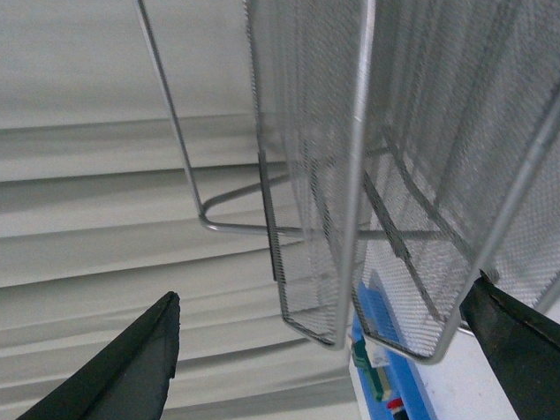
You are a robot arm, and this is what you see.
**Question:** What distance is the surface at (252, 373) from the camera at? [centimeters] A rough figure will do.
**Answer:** 89 centimeters

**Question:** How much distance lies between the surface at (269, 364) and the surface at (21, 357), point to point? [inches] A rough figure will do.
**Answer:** 21 inches

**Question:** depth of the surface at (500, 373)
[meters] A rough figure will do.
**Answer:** 0.09 meters

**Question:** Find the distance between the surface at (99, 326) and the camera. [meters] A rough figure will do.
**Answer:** 0.66 meters

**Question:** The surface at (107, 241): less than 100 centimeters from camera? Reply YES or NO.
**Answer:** YES

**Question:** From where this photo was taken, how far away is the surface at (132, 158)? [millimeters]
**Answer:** 472 millimeters

